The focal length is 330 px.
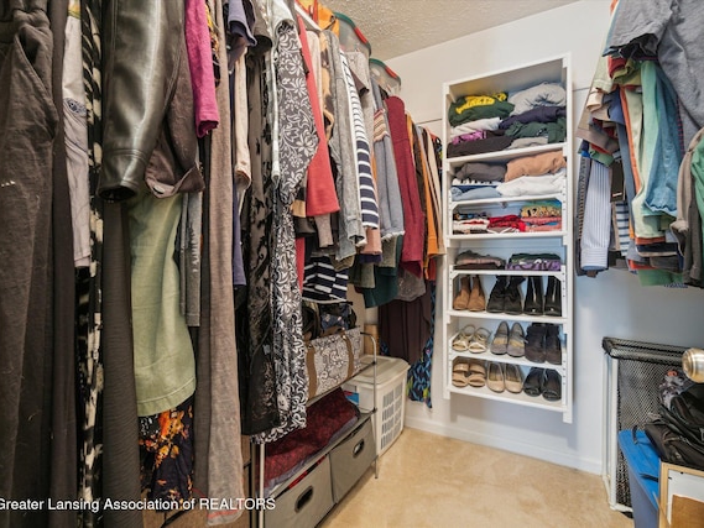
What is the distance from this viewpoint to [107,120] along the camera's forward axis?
0.53m

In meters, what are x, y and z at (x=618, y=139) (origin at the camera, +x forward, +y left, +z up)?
(1.03, -0.83, 0.39)

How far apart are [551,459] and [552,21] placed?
2320mm

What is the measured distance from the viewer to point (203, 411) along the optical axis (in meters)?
0.67

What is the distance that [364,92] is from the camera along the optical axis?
124cm

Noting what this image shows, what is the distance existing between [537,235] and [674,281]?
0.62 metres

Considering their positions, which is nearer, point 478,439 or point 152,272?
point 152,272

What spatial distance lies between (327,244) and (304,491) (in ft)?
2.95

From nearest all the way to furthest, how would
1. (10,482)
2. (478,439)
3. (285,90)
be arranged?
(10,482) < (285,90) < (478,439)

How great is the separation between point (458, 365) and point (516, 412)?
43cm

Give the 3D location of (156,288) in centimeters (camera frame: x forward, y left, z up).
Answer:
(61, 36, -5)

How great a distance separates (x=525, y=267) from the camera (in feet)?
5.34

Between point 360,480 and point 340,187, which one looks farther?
point 360,480

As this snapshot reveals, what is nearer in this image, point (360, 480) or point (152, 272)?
point (152, 272)

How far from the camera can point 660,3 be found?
755 mm

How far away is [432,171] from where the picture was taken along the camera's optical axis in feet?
5.88

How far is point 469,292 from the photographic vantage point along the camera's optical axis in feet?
5.99

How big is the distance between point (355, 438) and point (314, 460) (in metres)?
0.28

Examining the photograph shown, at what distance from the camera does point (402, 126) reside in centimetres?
144

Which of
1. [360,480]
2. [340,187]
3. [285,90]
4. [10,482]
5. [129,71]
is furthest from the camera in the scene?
[360,480]

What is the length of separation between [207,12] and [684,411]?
168 cm

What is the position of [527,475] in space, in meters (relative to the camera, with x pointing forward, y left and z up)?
(1.64, -0.87, -1.05)

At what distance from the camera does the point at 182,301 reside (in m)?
0.63
